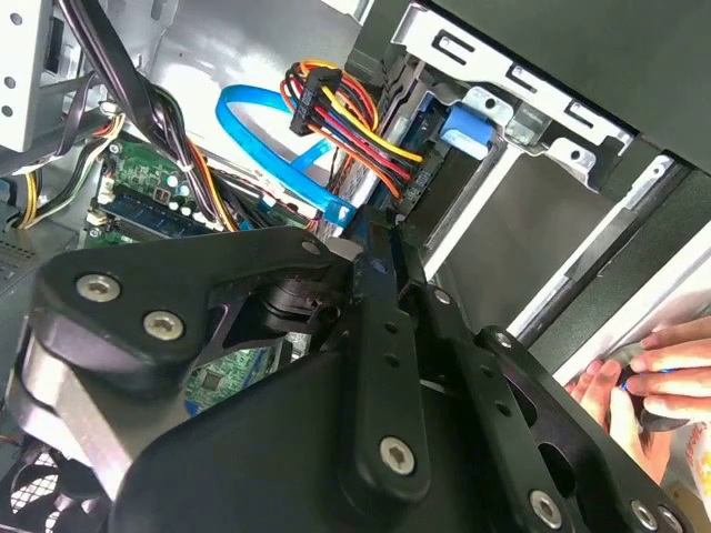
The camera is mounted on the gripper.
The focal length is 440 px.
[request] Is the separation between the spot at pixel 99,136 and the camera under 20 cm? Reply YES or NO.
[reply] NO
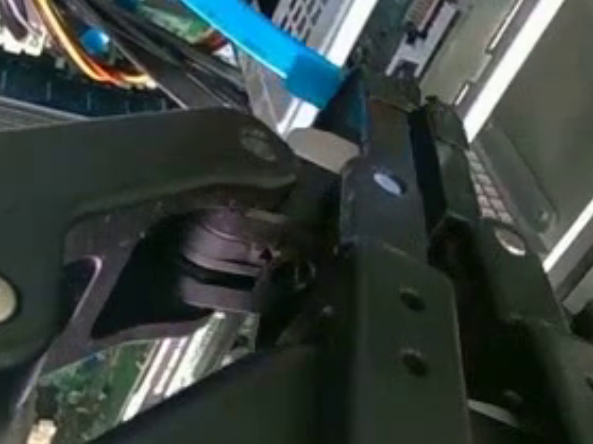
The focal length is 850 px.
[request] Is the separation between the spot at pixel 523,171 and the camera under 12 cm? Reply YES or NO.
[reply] NO
